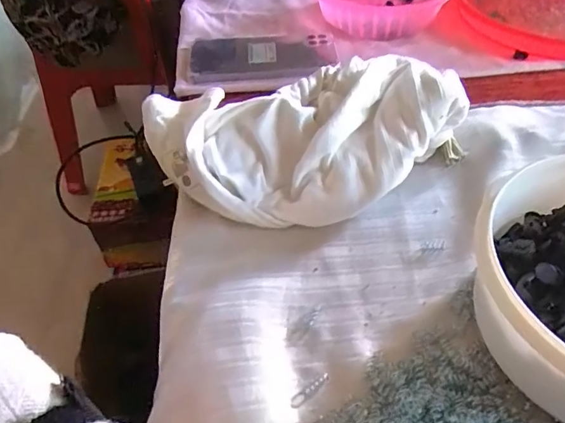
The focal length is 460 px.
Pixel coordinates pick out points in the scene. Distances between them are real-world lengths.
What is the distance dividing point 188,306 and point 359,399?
12.7cm

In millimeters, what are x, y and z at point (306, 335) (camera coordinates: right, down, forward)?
(16, 81, 301)

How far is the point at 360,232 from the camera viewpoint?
1.161ft

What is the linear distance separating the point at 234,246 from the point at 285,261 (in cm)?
4.3

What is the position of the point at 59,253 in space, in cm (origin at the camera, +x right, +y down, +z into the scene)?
(-67.6, 12.7, 143.6)

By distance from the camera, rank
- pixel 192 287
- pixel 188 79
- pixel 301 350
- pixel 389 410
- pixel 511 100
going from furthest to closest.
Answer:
pixel 188 79
pixel 511 100
pixel 192 287
pixel 301 350
pixel 389 410

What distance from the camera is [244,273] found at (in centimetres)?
33.2

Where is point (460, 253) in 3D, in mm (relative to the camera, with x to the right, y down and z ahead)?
(129, 30, 327)

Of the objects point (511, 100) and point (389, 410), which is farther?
point (511, 100)

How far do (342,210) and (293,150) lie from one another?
6.4 centimetres

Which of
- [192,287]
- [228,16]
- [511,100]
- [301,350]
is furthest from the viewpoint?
[228,16]

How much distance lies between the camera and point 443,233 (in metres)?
0.345

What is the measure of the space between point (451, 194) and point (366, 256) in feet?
0.308

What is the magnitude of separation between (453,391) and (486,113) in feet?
0.857

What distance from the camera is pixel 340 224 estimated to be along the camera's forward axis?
35.6 centimetres

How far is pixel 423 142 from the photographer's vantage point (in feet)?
1.150

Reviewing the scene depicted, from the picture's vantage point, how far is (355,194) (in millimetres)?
348

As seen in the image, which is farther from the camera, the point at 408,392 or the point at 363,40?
the point at 363,40

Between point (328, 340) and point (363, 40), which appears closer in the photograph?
point (328, 340)

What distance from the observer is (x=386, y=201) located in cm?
37.3

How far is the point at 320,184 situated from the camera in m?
0.354

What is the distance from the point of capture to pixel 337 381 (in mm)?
278

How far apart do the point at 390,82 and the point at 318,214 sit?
13.4cm
